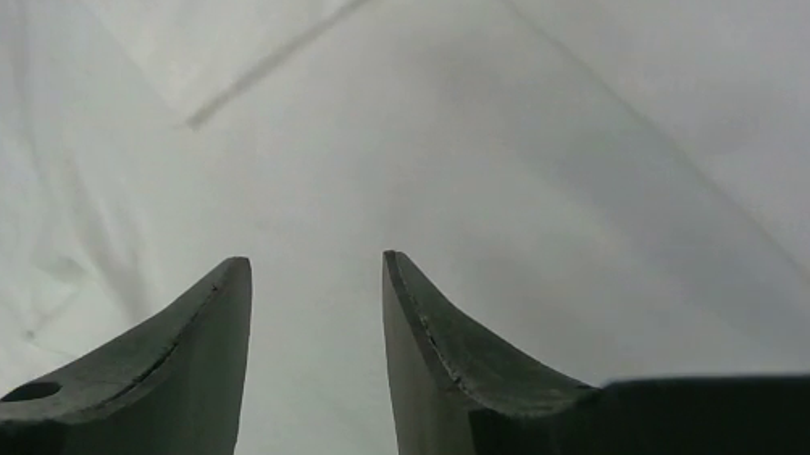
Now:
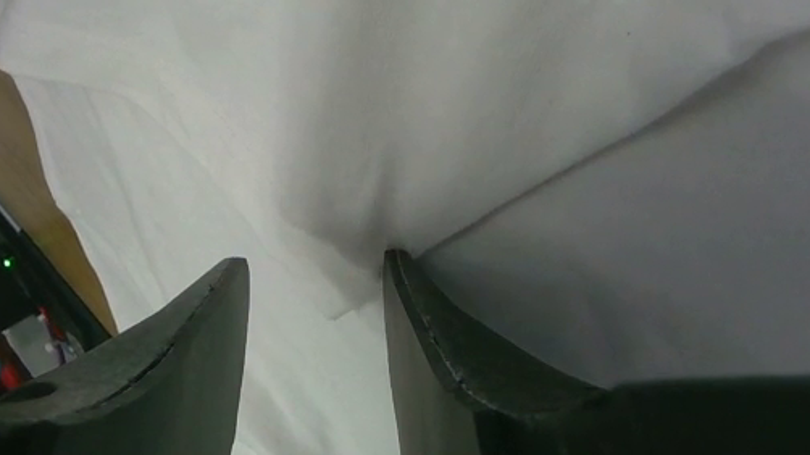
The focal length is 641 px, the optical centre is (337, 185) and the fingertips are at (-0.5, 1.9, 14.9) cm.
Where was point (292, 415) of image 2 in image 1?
[114, 230]
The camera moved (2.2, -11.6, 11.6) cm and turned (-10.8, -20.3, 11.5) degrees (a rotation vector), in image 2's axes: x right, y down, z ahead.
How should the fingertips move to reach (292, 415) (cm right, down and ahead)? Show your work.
Same point in image 1: (114, 230)
Lens distortion: small
Corrected for the turn = (114, 230) rotated by (10.8, 20.3, -11.5) degrees = (349, 128)
Parallax in y = 128 − 415 = -287 px
Pixels from centre = 128 − 185 = -57 px
Depth = (focal length × move down − pixels from centre × move ahead) ÷ parallax = (641 × (-11.6) − (-57) × 11.6) ÷ (-287) = (-7435.6 − (-661.2)) ÷ (-287) = -6774.4 ÷ (-287) = 23.6 cm
Right of the camera = (x − centre x) × depth ÷ focal length = (292 − 337) × 23.6 ÷ 641 = -1.7 cm
Down from the camera = (y − centre y) × depth ÷ focal length = (415 − 185) × 23.6 ÷ 641 = 8.5 cm
From the fingertips = (right, down, depth) − fingertips = (-1.7, 8.5, 23.6) − (-0.5, 1.9, 14.9) = (-1.2, 6.6, 8.7) cm
Would closing now pinch that exact spot? no
